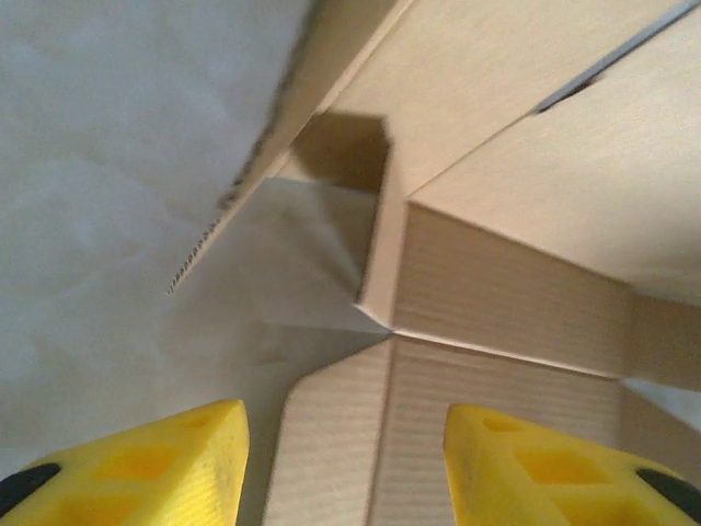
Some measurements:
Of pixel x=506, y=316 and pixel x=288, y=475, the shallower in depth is pixel x=288, y=475.
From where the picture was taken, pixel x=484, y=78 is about 10 cm away.
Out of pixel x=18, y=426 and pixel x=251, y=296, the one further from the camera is pixel x=251, y=296.
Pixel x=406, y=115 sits 11 cm from the camera.
